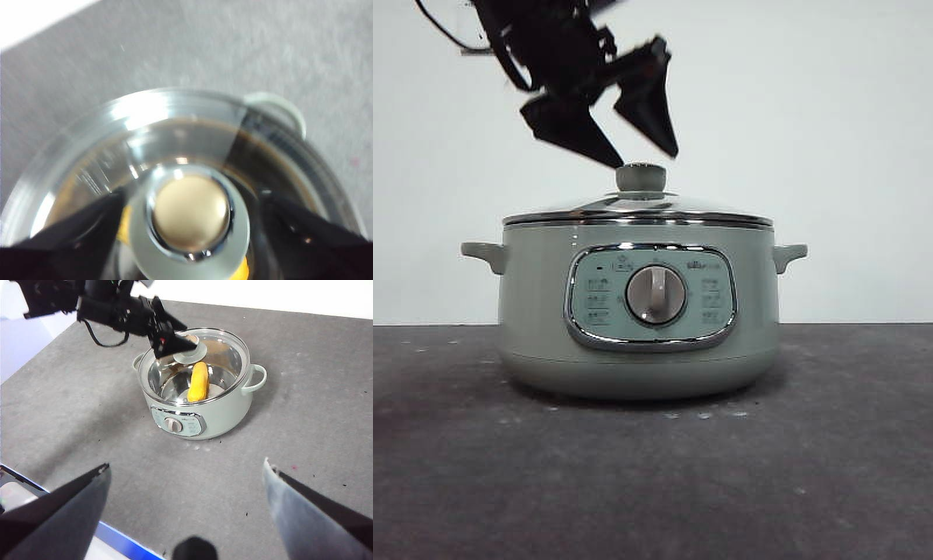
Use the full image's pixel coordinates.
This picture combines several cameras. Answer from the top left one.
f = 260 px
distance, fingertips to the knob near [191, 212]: 0.009 metres.
